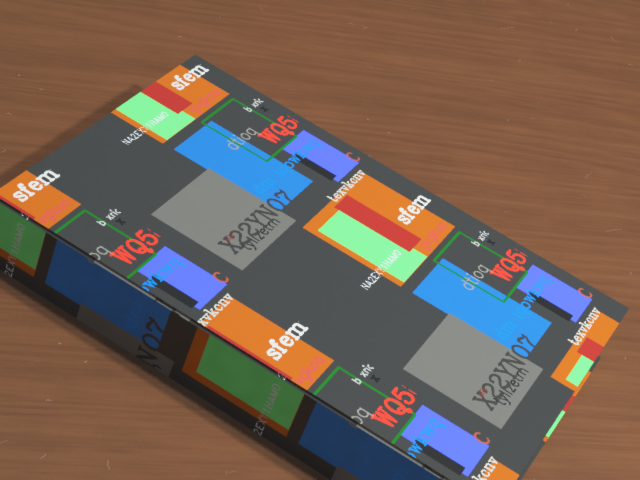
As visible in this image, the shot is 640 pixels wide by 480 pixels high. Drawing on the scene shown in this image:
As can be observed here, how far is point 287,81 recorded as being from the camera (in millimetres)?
730

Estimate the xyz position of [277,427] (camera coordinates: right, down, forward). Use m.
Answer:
(-0.014, 0.062, 0.553)

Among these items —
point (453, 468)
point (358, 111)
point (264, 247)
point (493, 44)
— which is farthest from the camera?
point (493, 44)

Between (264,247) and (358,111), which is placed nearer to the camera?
(264,247)

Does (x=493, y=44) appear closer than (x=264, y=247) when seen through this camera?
No

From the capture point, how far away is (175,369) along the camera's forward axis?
0.563 meters

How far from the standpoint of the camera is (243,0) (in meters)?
0.771

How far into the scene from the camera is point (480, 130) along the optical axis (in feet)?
2.458

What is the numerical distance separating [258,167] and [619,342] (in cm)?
16.0

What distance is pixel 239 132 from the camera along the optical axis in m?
0.640

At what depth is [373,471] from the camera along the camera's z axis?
21.35 inches

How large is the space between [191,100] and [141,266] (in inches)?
4.16

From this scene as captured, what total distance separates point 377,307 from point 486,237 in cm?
7.3

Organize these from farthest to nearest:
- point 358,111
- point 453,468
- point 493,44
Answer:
1. point 493,44
2. point 358,111
3. point 453,468

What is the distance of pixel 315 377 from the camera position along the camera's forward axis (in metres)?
0.547

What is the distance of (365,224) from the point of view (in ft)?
2.035

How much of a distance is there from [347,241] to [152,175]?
7.4cm

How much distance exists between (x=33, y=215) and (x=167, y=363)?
0.067 meters

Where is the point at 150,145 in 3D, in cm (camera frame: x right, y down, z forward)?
(-6.2, -3.5, 61.6)

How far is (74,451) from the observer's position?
0.527m

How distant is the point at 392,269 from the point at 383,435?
86 mm

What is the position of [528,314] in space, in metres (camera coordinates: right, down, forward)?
(0.076, 0.027, 0.609)
